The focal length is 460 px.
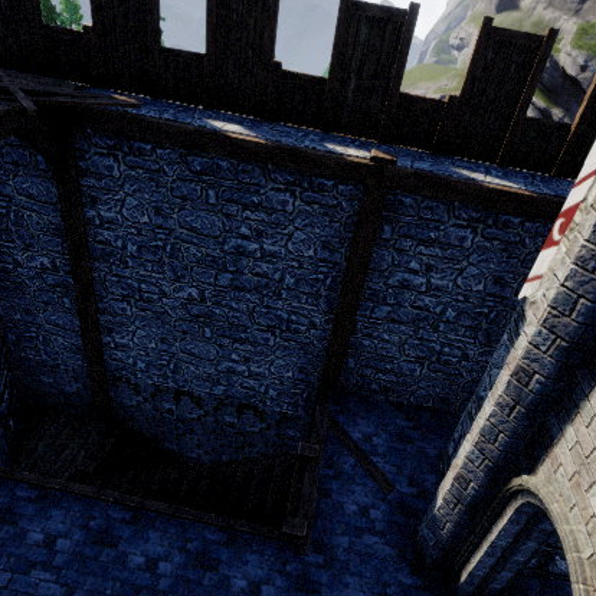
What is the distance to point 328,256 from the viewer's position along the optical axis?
807cm

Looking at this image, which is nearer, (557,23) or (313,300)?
(313,300)

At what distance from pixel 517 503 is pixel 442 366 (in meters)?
3.80

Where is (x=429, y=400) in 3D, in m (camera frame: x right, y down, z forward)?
(2.77, 2.14, 9.59)

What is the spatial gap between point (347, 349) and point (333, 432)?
1.62 m

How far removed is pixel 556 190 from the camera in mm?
6983

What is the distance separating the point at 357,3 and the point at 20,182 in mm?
6409

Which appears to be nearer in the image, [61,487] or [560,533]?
[560,533]

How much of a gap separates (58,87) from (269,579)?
8.16m

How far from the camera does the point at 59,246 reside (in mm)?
8926

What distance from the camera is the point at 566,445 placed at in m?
4.64

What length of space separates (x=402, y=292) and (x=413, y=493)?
3.53 m

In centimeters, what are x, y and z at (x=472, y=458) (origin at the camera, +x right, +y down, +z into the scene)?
(221, 201, 577)

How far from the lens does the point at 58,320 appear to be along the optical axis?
10039mm

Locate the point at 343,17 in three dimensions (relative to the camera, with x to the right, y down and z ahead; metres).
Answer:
(0.69, -4.21, 6.82)

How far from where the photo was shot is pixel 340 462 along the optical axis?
8.42 m

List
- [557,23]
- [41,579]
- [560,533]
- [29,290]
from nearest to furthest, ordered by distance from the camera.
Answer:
[560,533] < [41,579] < [29,290] < [557,23]

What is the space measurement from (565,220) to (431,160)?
273 centimetres

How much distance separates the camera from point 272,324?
914 centimetres

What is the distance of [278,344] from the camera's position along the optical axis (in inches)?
370

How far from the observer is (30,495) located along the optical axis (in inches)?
285

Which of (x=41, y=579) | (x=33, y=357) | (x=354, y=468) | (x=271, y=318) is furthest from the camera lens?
(x=33, y=357)

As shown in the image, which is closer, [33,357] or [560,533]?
[560,533]
